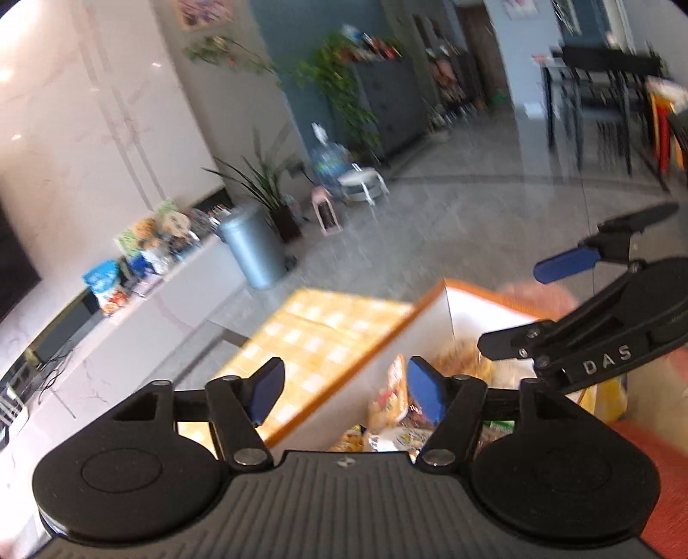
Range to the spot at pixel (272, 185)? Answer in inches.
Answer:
The depth is 73.4 in.
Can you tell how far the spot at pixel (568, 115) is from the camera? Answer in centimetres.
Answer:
Around 198.6 cm.
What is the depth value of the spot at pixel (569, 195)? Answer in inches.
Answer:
Looks like 53.5 in.
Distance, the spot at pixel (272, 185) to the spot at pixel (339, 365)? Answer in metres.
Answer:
Best guess: 1.662 m.
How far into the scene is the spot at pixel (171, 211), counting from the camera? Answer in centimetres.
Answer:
Close to 152.7 cm.
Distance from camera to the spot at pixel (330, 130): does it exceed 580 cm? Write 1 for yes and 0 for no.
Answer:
0
